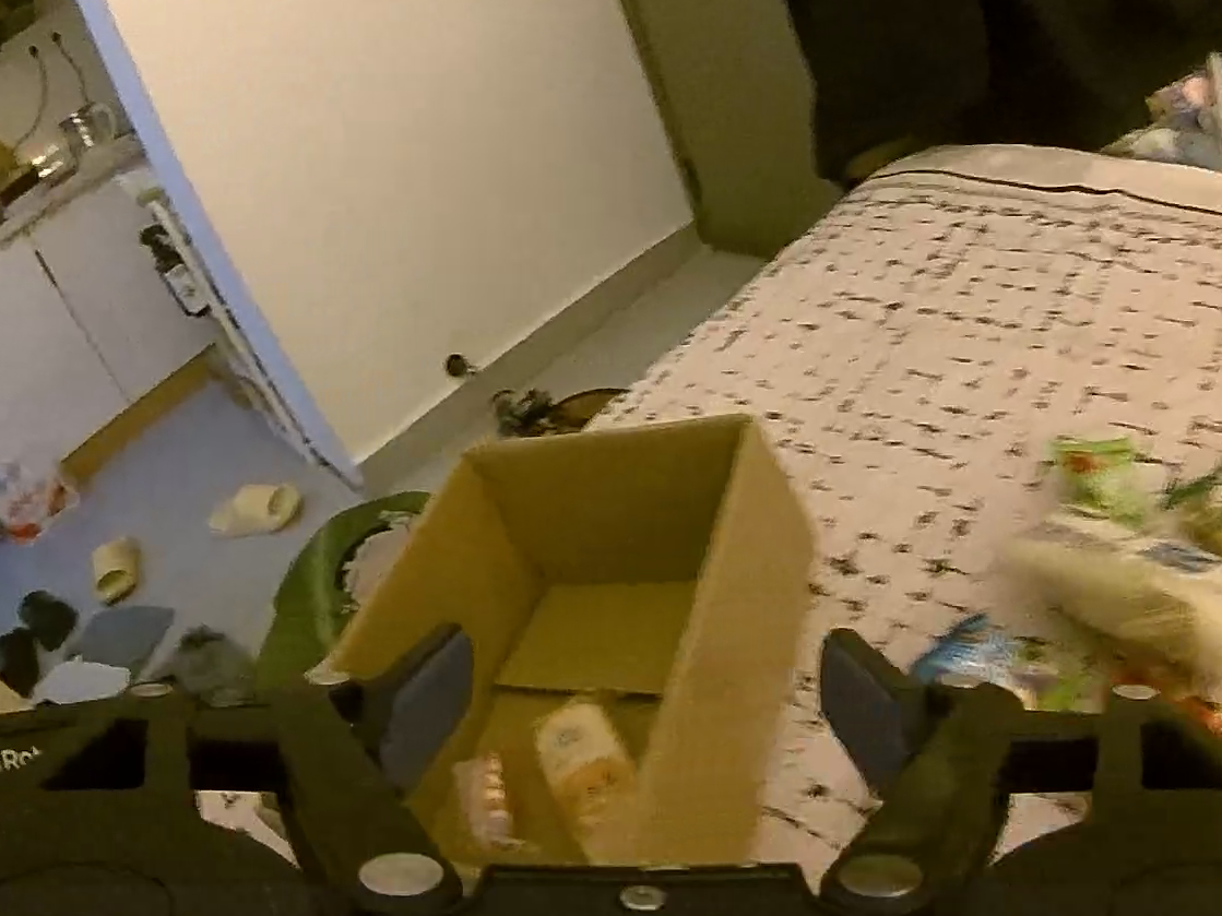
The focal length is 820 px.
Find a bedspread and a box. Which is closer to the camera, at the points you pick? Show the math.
Bedspread: at (987, 302), depth: about 49.8 cm
Box: at (635, 569), depth: about 41.4 cm
Depths: 41.4 < 49.8
Answer: box
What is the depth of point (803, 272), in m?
0.597
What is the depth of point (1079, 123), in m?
0.594
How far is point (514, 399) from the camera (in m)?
1.327
